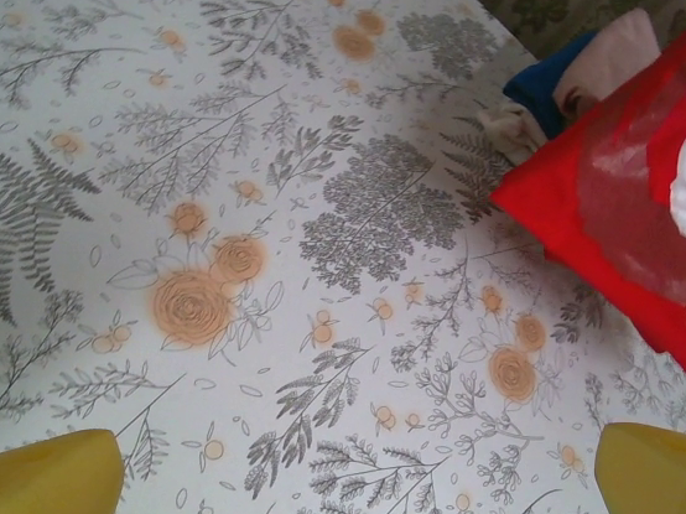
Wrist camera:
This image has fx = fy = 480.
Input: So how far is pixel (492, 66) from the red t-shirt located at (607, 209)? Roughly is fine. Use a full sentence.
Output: Going straight from pixel (492, 66) to the red t-shirt located at (607, 209) covers 0.28 meters.
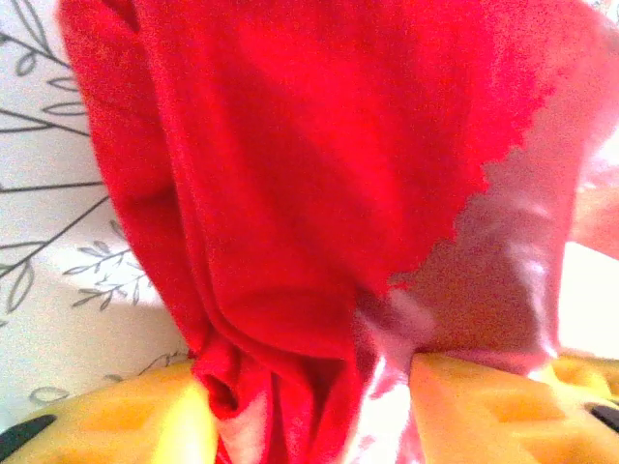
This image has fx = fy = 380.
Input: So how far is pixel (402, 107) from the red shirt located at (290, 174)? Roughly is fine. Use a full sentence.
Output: Going straight from pixel (402, 107) to the red shirt located at (290, 174) covers 0.02 meters.
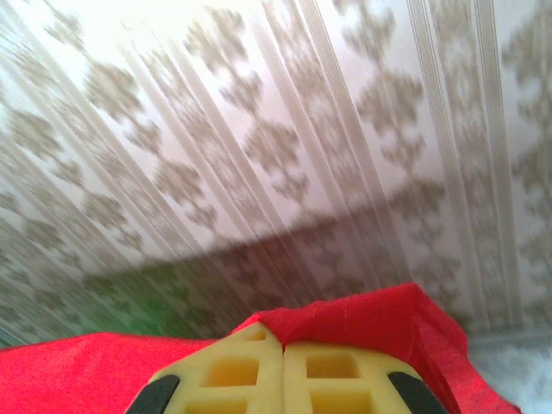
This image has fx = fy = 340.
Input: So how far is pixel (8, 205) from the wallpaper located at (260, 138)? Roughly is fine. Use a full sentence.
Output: Going straight from pixel (8, 205) to the wallpaper located at (260, 138) covers 0.42 meters.
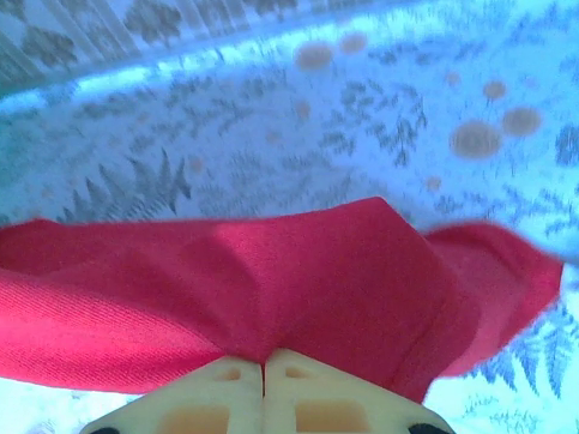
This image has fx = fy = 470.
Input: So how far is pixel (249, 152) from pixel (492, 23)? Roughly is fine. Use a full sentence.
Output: Going straight from pixel (249, 152) to pixel (492, 23) covers 0.26 meters.
